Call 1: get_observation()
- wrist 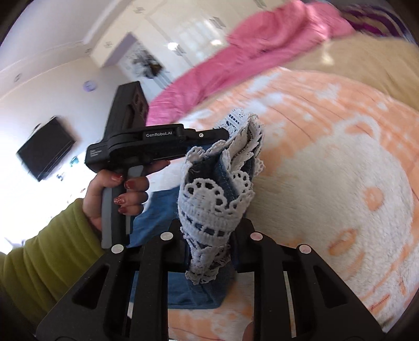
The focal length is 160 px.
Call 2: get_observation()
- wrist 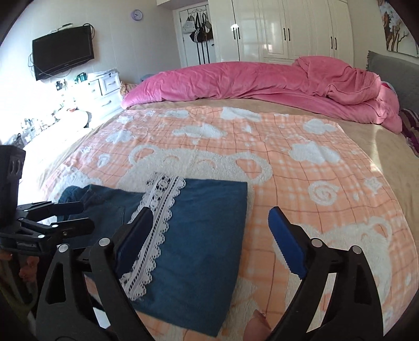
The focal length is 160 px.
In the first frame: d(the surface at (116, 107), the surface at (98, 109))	269.3 cm
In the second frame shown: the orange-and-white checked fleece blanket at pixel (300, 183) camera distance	27.3 cm
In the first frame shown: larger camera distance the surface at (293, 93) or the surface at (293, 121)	The surface at (293, 93)
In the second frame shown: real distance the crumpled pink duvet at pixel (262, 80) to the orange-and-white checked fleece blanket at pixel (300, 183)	62.6 cm
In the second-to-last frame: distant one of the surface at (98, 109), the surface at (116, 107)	The surface at (98, 109)
